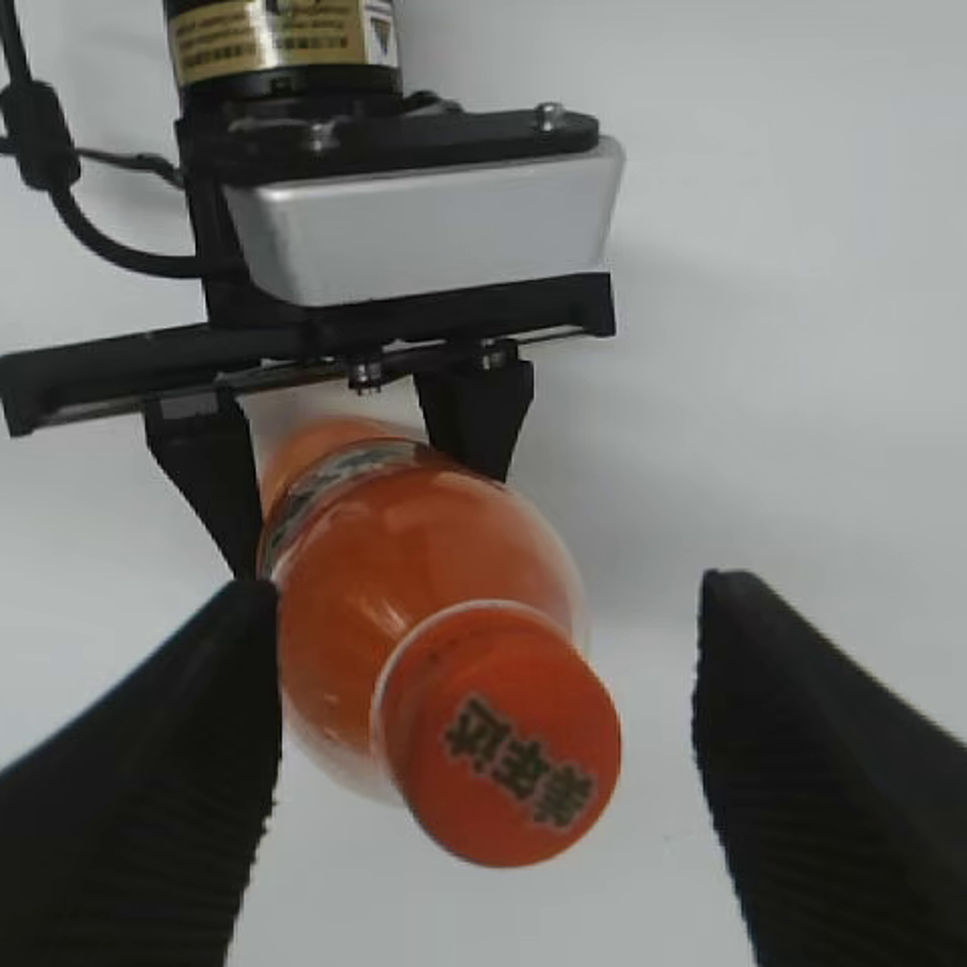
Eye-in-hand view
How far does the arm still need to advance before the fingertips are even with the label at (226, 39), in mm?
145mm
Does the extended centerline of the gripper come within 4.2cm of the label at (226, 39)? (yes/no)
No
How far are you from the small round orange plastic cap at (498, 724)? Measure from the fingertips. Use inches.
0.3in
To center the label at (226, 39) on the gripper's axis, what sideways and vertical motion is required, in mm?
Left by 58mm, up by 64mm
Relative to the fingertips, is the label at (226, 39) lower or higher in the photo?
Higher
